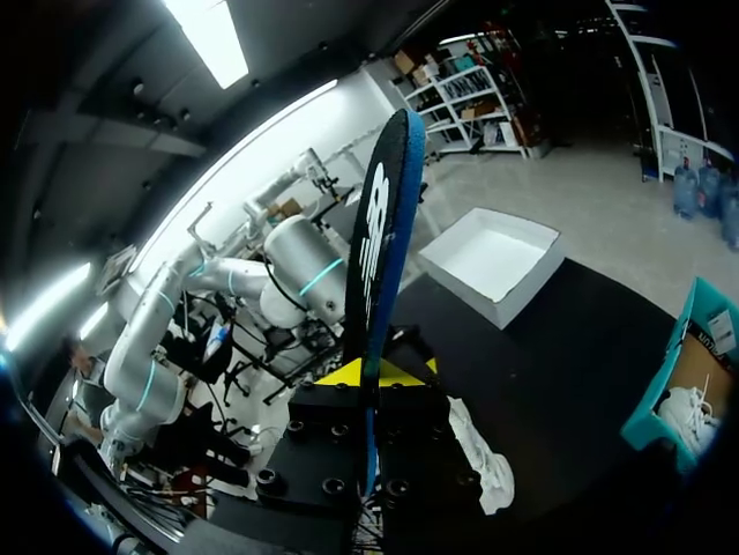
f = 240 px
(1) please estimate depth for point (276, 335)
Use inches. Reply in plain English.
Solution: From the viewpoint of this photo, point (276, 335) is 75.2 inches away.
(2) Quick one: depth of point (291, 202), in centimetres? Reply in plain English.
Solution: Point (291, 202) has a depth from the camera of 404.3 centimetres.
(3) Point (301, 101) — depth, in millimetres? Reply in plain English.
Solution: From the lens, point (301, 101) is about 3550 millimetres away.
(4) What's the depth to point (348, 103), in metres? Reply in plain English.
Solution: The depth of point (348, 103) is 3.893 metres.
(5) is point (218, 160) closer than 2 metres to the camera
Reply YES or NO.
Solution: NO
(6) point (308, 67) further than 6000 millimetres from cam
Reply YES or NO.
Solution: NO
